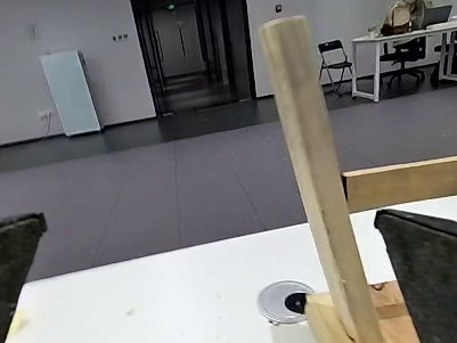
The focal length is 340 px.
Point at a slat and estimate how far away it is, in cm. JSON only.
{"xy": [392, 185], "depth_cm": 21.7}
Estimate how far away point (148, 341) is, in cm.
33.9
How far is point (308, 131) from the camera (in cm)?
19.3
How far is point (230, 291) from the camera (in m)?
0.39
